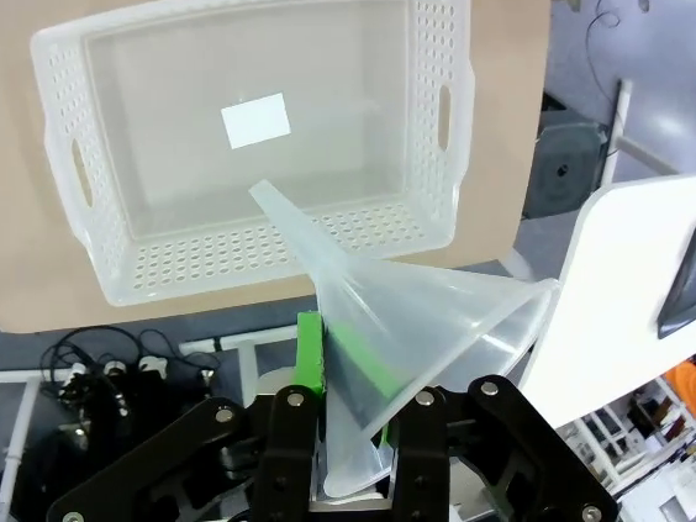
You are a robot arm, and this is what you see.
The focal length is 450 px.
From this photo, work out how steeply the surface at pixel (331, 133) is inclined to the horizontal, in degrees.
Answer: around 1°
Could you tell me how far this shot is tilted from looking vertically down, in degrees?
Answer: around 38°
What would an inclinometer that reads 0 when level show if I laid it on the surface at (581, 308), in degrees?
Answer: around 2°
